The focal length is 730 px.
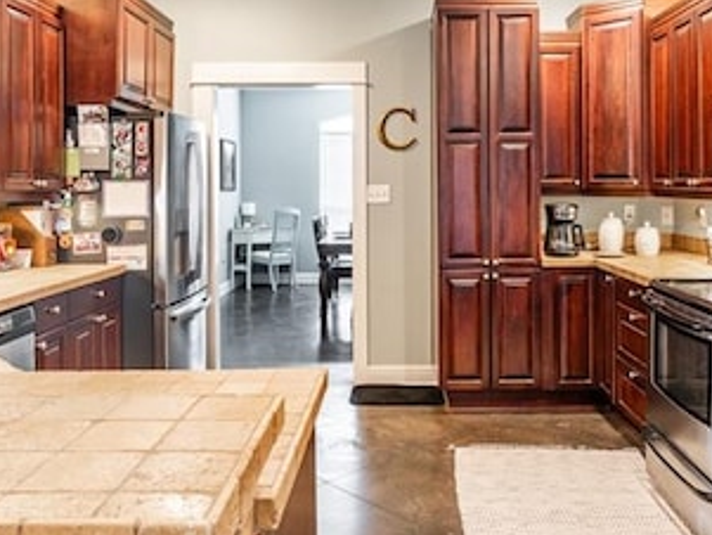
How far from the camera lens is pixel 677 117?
3.80 meters

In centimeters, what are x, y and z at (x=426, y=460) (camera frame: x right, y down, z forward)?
(36, 92, 364)

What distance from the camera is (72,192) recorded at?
4.06 metres

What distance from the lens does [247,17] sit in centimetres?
476

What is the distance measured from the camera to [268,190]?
9811 mm

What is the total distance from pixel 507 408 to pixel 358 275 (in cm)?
127

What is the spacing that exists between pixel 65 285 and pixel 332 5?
2.52 metres

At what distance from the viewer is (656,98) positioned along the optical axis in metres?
4.03

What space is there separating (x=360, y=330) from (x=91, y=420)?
12.9ft

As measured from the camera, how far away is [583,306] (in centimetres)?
423

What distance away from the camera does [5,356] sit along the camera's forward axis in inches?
116

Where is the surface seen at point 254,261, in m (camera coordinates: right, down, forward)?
(-1.27, -0.11, 9.39)

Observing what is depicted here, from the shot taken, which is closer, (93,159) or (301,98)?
(93,159)

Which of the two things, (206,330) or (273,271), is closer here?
(206,330)

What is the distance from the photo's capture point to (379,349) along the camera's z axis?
4900 mm

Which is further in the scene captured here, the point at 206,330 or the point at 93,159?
the point at 206,330

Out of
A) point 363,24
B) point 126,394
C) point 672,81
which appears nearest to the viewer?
point 126,394

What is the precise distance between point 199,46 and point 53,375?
379 centimetres

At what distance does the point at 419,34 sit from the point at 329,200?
16.9 ft

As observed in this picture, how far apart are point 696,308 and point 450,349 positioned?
5.89ft

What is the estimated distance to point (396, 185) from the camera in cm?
480

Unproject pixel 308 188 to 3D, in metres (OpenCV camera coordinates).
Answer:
(-0.61, -1.08, 9.75)

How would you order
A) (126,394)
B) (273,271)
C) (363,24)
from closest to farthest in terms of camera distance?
(126,394)
(363,24)
(273,271)
